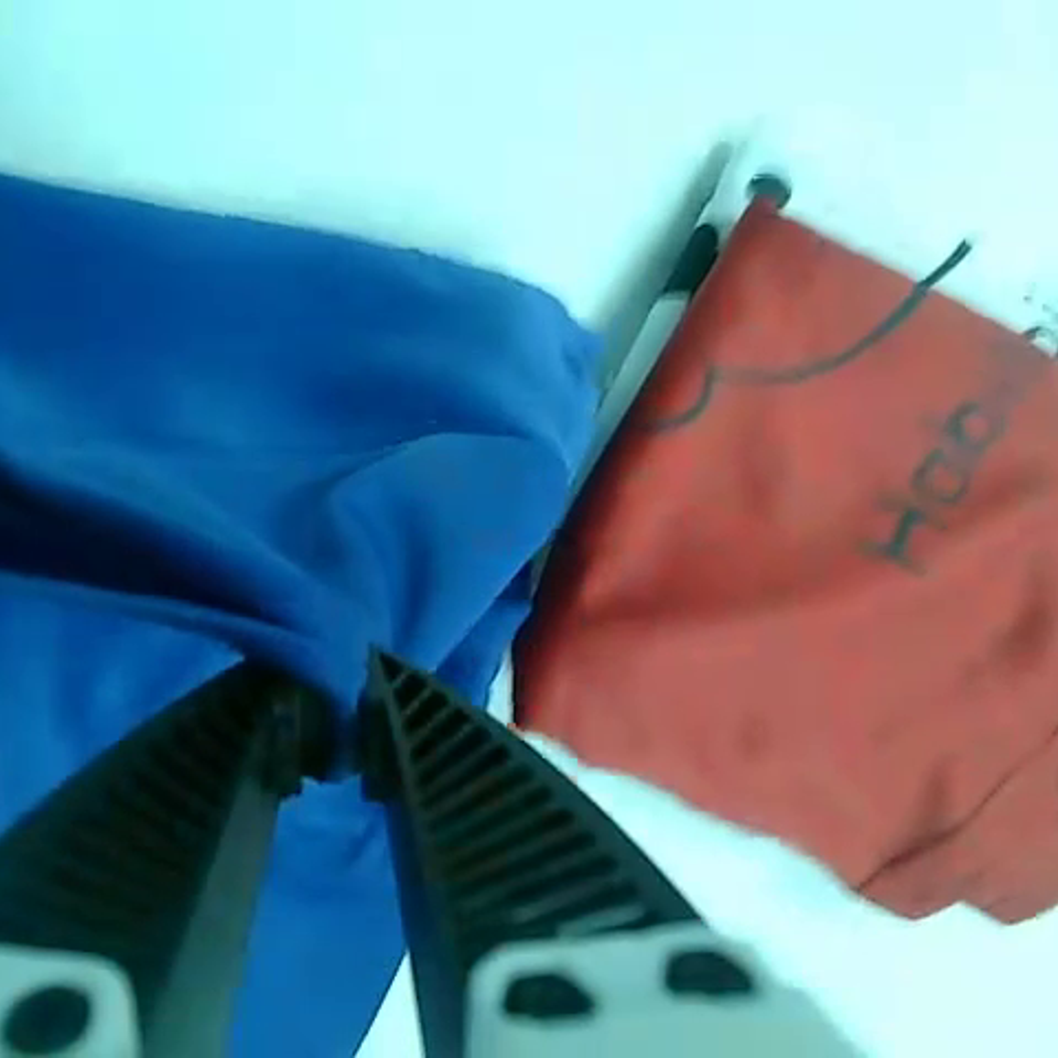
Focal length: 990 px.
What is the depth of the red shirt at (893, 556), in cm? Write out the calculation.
True span: about 13.8 cm
Opposite edges: (759, 831), (1006, 327)
Span in the image = sqrt((1006 - 759)^2 + (831 - 327)^2) = 561 px
Depth = focal length * true span / span in the image = 990 * 13.8 / 561 = 24.4 cm
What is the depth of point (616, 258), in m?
0.267
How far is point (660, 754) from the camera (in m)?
0.244
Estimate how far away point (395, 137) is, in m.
0.260
